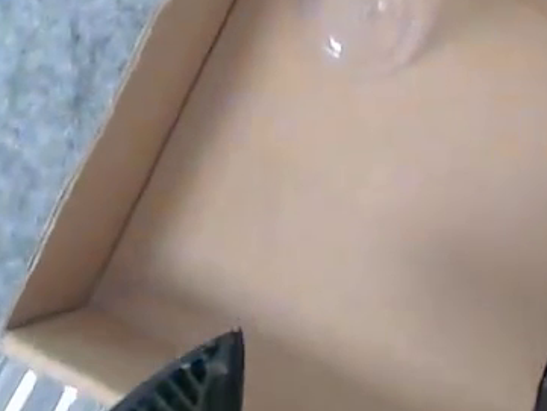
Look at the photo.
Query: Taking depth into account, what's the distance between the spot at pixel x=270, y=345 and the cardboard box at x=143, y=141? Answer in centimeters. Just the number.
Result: 7.5
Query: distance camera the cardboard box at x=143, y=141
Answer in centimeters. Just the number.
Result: 21.6
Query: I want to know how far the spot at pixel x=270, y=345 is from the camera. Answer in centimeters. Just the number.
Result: 21.5
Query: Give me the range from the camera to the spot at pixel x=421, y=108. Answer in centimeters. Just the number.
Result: 22.0
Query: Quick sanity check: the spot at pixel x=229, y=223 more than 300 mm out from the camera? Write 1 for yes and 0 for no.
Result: 0
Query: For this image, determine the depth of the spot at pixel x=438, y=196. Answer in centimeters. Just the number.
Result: 21.4
